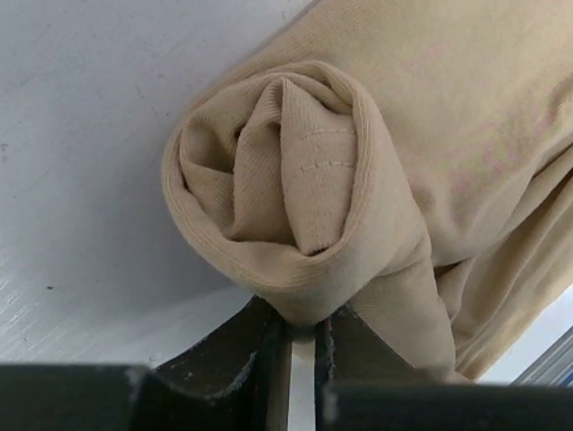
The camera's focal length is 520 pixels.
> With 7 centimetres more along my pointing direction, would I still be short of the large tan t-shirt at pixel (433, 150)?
nope
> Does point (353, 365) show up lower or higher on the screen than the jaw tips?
lower
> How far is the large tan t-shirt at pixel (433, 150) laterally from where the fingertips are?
right: 37 millimetres
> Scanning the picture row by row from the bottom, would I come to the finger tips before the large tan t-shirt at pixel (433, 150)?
yep
